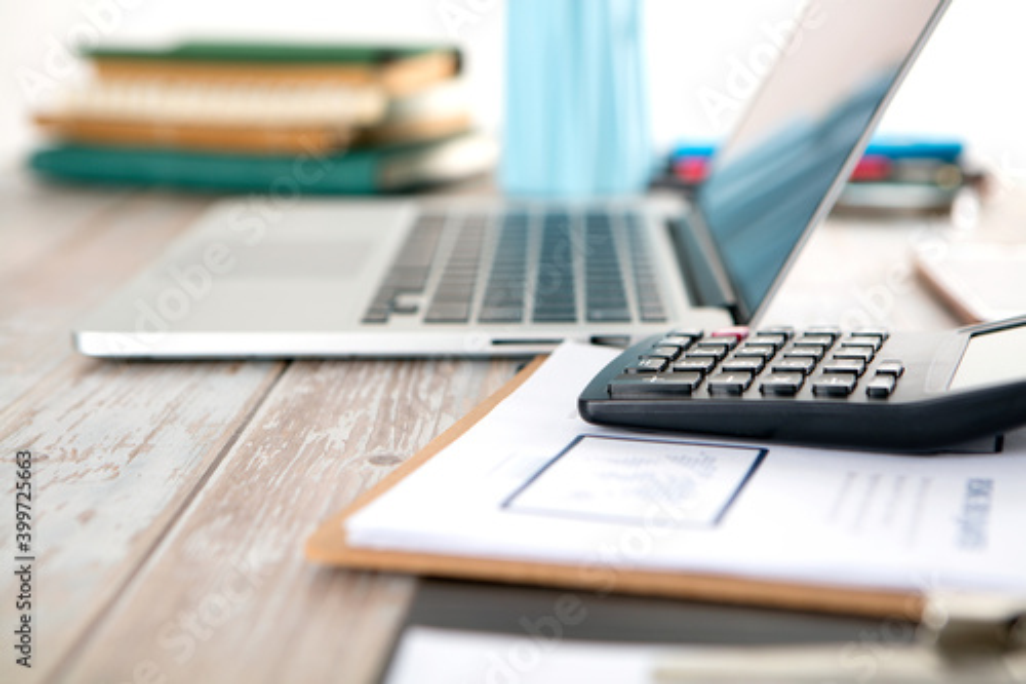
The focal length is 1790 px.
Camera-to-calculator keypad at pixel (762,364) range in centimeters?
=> 56.2
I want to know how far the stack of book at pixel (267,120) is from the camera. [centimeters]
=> 102.0
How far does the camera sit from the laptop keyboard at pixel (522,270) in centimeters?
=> 73.2
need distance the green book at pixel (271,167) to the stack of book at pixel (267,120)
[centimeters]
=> 2.7
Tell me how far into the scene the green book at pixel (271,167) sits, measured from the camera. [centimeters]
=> 101.8
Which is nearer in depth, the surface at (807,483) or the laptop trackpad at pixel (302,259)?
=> surface at (807,483)
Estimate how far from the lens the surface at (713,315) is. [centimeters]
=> 66.6
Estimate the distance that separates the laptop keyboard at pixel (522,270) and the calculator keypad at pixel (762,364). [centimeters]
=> 18.9
